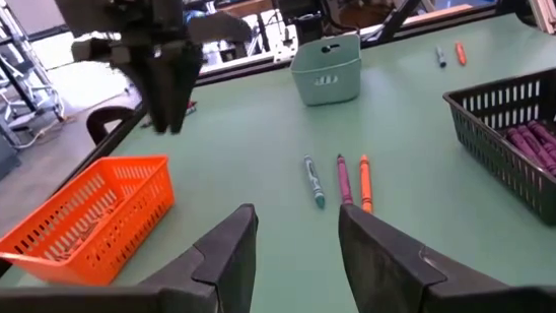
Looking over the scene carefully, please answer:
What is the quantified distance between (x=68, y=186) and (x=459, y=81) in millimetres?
515

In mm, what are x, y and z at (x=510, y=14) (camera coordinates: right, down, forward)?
(432, -263, 625)

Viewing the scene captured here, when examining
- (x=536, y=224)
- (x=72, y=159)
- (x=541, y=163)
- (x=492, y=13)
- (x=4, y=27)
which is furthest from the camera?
(x=4, y=27)

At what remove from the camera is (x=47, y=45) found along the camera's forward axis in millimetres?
3215

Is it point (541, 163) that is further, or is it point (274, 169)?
point (274, 169)

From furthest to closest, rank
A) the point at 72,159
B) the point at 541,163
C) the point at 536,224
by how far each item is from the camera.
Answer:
1. the point at 72,159
2. the point at 541,163
3. the point at 536,224

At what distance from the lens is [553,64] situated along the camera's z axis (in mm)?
444

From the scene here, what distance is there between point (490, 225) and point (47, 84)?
3.864 metres

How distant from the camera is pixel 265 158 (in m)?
0.415

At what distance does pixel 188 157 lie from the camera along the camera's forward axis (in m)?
0.466

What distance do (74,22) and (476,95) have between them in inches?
14.53

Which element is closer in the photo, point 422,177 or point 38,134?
point 422,177

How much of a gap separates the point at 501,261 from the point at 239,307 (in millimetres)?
213

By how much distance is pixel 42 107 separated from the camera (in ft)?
9.792

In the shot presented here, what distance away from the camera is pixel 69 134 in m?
2.675

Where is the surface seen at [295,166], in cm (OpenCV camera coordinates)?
(2.0, 1.1, 38.5)

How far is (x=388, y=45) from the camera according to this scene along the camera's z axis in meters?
0.661

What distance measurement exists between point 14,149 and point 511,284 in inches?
121.66

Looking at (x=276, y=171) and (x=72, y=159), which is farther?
(x=72, y=159)

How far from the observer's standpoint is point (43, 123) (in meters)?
2.921

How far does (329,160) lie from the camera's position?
0.379 metres

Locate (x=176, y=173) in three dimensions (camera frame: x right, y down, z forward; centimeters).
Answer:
(-13.7, 2.3, 43.6)

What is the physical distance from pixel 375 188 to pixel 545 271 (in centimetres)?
13.9
